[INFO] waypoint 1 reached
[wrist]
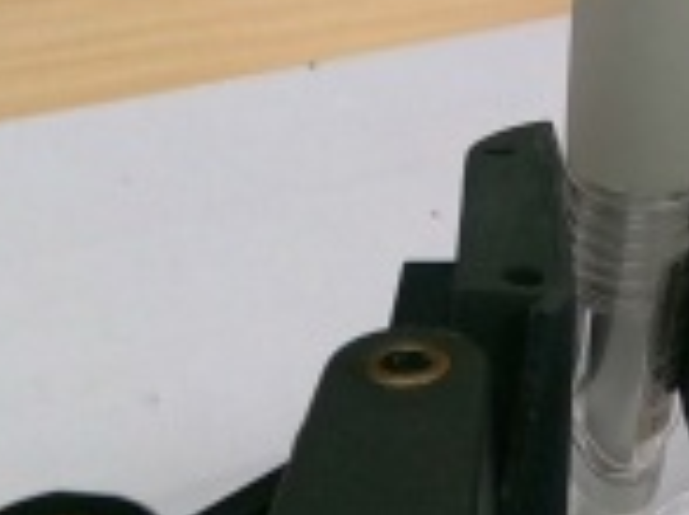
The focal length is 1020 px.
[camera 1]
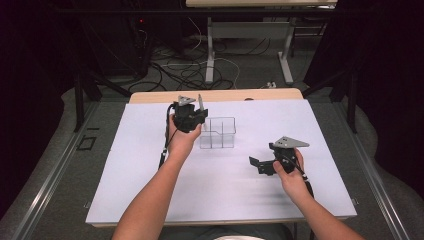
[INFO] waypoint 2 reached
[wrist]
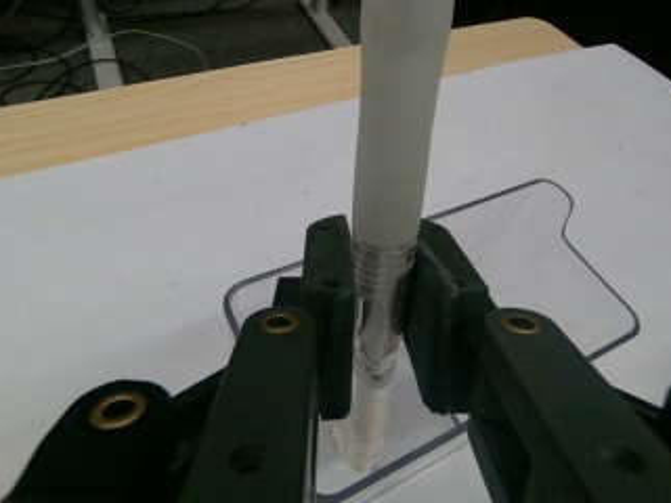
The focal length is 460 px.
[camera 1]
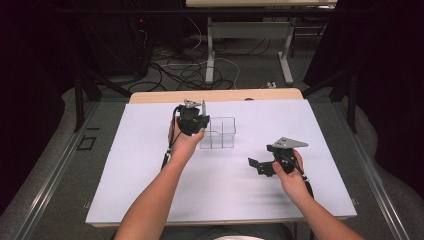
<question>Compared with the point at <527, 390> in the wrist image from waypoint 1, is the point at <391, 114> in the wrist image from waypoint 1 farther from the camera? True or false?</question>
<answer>true</answer>
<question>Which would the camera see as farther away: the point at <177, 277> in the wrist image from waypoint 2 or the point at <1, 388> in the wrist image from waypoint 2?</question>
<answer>the point at <177, 277> in the wrist image from waypoint 2</answer>
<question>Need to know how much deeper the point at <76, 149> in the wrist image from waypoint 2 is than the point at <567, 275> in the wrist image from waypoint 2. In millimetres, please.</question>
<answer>49 mm</answer>
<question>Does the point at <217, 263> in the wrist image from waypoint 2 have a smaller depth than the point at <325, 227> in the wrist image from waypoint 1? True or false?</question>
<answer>true</answer>
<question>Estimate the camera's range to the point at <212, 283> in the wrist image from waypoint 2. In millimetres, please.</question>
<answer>245 mm</answer>
